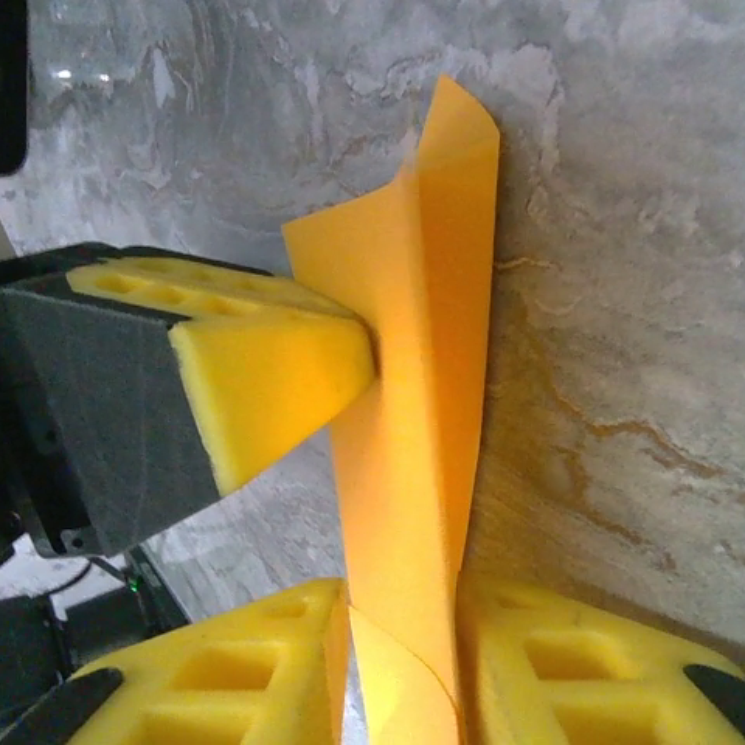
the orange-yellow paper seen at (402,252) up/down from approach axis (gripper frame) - Up by 5 centimeters.
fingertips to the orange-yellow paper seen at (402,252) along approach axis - 3 centimeters.
